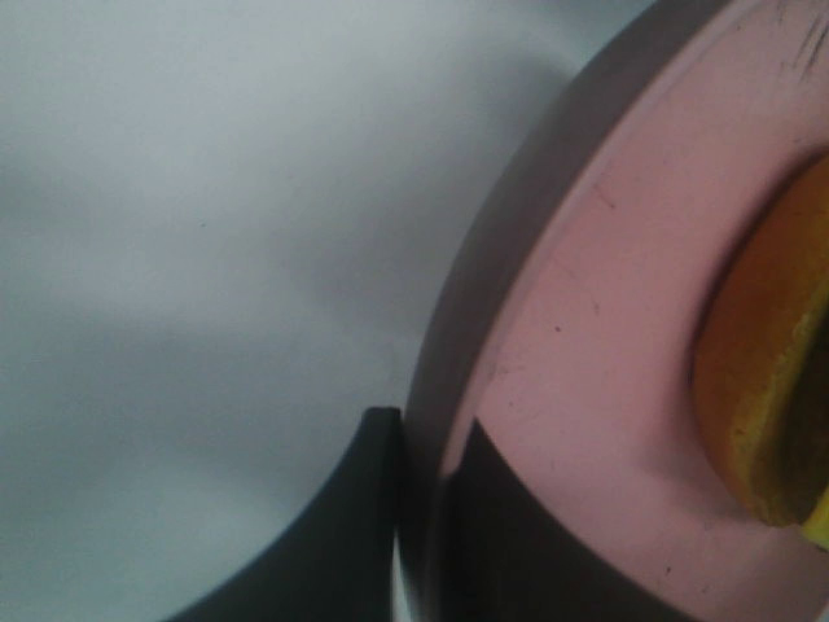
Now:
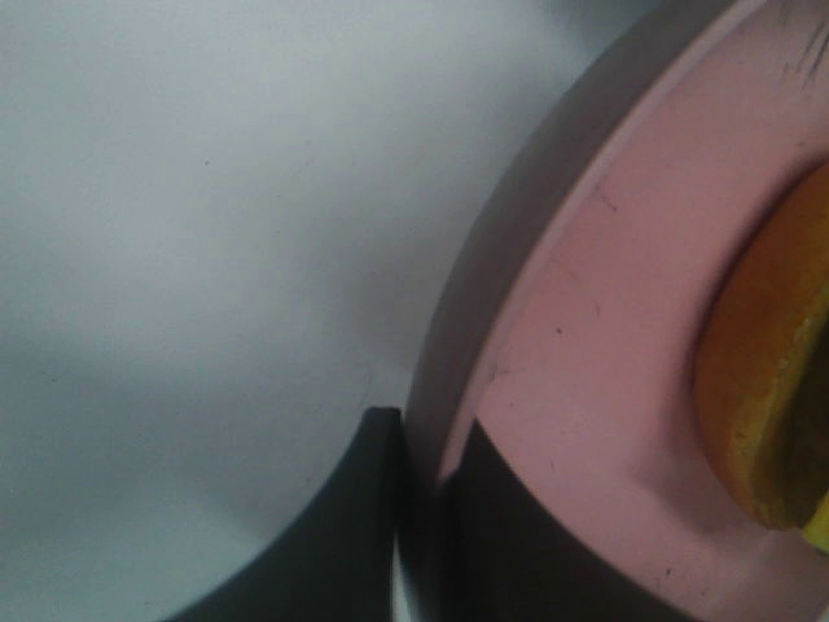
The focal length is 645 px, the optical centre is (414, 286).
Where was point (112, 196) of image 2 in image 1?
[124, 289]
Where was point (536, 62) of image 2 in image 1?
[484, 30]
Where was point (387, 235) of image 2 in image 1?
[378, 237]
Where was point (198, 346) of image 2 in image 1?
[236, 383]
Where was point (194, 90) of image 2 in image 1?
[168, 173]
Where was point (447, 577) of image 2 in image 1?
on the gripper
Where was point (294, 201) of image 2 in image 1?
[285, 238]
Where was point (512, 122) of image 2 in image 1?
[472, 95]
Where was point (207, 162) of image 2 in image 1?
[198, 232]
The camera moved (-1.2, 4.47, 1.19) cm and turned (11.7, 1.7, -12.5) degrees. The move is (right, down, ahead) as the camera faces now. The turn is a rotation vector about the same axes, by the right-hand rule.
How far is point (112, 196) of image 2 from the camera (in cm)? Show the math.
Match in image 1: (124, 289)
Lens distortion: small
Corrected for the turn = (124, 289) rotated by (-11.7, -1.7, 12.5) degrees = (89, 355)
Disparity in y = 355 - 196 = 159 px
Pixels from centre = 355 - 286 = 69 px
Depth = (focal length * move down - pixels from centre * move ahead) / disparity = (645 * 4.47 - 69 * 1.19) / 159 = (2883.15 - 82.11) / 159 = 2801.04 / 159 = 17.6 cm
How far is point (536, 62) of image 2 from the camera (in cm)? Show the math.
Match in image 1: (484, 30)
Lens distortion: small
Corrected for the turn = (484, 30) rotated by (-11.7, -1.7, 12.5) degrees = (498, 190)
Disparity in y = 190 - 62 = 128 px
Pixels from centre = 190 - 286 = -96 px
Depth = (focal length * move down - pixels from centre * move ahead) / disparity = (645 * 4.47 - (-96) * 1.19) / 128 = (2883.15 - (-114.24)) / 128 = 2997.39 / 128 = 23.4 cm
